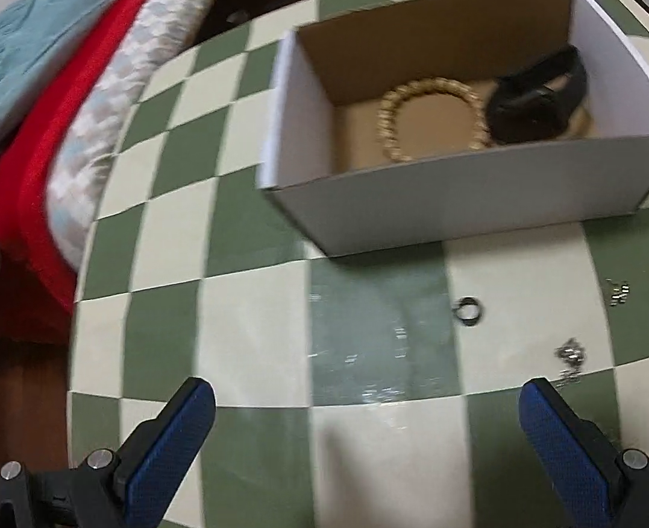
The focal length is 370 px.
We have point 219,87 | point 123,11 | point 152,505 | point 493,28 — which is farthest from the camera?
point 123,11

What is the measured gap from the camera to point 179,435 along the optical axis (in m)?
0.09

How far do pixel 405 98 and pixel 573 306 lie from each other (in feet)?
0.54

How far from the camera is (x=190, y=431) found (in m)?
0.09

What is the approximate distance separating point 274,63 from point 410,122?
159 mm

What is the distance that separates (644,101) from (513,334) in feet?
0.43

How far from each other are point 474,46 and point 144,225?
27.6cm

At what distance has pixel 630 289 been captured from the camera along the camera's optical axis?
139mm

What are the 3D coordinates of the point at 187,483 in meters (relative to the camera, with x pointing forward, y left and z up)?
(0.187, 0.087, -0.132)

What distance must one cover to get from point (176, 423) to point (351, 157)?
7.29 inches

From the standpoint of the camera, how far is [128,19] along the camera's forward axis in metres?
0.50

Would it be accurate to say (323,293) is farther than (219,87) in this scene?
No

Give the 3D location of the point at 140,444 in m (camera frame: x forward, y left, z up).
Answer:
(0.075, 0.046, -0.043)

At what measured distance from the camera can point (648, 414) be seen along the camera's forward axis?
114 millimetres

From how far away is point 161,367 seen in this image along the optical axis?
0.732 ft

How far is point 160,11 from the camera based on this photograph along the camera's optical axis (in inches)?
20.42

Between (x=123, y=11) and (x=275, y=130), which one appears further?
(x=123, y=11)

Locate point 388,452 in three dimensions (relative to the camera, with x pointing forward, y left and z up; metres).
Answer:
(0.157, -0.029, -0.089)

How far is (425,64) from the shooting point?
0.21 meters

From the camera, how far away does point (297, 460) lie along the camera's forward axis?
0.562ft

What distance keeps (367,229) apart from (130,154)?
29.1 cm

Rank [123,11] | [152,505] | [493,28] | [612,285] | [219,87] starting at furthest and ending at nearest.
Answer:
1. [123,11]
2. [219,87]
3. [493,28]
4. [612,285]
5. [152,505]

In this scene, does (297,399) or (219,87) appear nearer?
(297,399)
